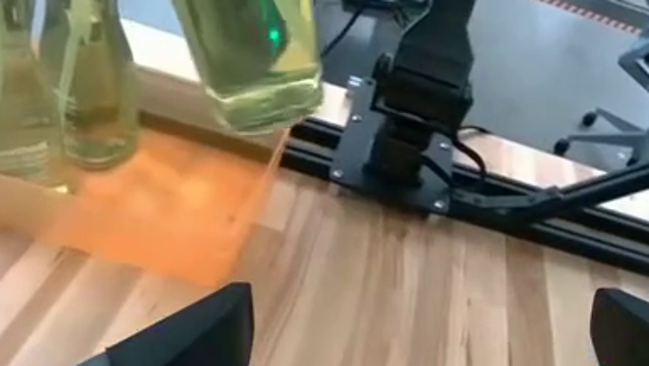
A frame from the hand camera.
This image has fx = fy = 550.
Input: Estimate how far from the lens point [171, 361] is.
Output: The camera is 7.3 centimeters from point [171, 361].
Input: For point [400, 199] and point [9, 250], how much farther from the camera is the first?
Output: Estimated 10.9 centimeters.
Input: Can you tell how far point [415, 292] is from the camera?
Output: Around 48.4 centimeters.
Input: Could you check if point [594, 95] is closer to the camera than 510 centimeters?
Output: Yep
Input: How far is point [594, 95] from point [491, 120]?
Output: ~83.2 centimeters
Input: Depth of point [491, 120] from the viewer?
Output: About 232.8 centimeters from the camera.
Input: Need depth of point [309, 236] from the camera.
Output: Point [309, 236] sits about 51.2 centimeters away.
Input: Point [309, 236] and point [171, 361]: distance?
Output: They're about 44.0 centimeters apart.
